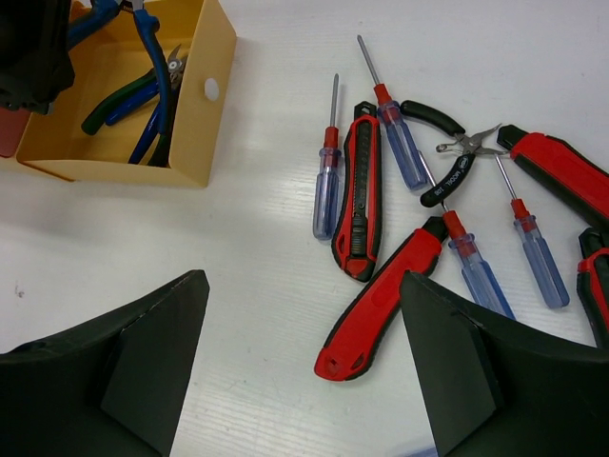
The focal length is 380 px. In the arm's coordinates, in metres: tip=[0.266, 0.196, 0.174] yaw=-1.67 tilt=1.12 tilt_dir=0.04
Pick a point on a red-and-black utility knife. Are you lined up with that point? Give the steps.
Red-and-black utility knife: at (356, 242)
Going straight down, the gripper lands at: (359, 300)
Error right in the picture ≈ -0.001 m
Error up in the picture ≈ 0.046 m
Picture right, in the arm's axes = (cos(yaw), sin(yaw)) = (cos(-1.67), sin(-1.67)) = (-0.099, -0.995)
Picture up, in the arm's axes = (-sin(yaw), cos(yaw)) = (0.995, -0.099)
Move = error right × picture right + error up × picture up = -0.001 × (-0.099, -0.995) + 0.046 × (0.995, -0.099) = (0.046, -0.004) m
New position = tip + move = (0.266, 0.196) + (0.046, -0.004) = (0.312, 0.192) m
Distance to move = √(0.046² + (-0.004)²) = 0.046 m
Lined up (within 0.02 m)? 0.046 ≥ 0.02, so no
